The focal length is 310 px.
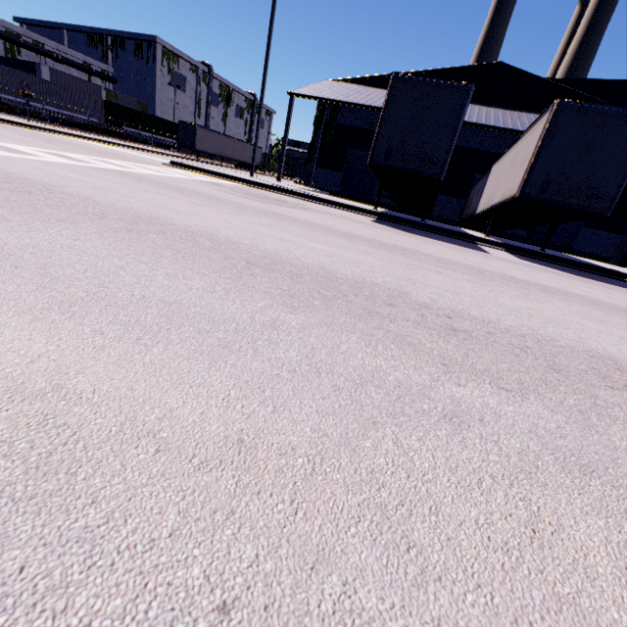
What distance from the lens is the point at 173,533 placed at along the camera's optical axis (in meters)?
0.77

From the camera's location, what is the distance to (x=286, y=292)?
8.27 feet

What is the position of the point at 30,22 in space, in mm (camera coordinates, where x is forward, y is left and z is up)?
(54875, 49473, 51017)

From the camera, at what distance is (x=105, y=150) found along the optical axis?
16.2 meters

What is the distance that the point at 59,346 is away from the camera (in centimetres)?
131

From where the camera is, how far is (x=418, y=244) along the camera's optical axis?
7.76 meters

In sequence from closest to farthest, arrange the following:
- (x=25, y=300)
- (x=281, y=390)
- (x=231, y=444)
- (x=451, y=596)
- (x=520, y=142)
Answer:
(x=451, y=596) < (x=231, y=444) < (x=281, y=390) < (x=25, y=300) < (x=520, y=142)

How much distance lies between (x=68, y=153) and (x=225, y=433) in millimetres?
12705

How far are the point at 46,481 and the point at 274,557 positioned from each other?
62cm

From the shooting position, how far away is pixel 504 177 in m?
13.0

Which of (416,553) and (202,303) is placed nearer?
(416,553)

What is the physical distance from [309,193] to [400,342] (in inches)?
578

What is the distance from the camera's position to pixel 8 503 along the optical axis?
0.75m

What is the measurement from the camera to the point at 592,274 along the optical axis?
1077 cm

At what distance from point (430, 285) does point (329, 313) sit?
82.1 inches

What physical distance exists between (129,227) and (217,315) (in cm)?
216

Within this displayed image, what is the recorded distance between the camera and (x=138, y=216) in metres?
3.89

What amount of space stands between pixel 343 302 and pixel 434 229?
11688 mm

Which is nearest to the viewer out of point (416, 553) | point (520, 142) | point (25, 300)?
point (416, 553)

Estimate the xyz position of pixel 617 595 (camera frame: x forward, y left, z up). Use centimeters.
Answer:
(87, -84, -78)

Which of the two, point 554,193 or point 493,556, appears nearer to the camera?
point 493,556

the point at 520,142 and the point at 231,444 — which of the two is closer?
the point at 231,444

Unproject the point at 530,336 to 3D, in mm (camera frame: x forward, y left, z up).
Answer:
(2852, -1974, -209)
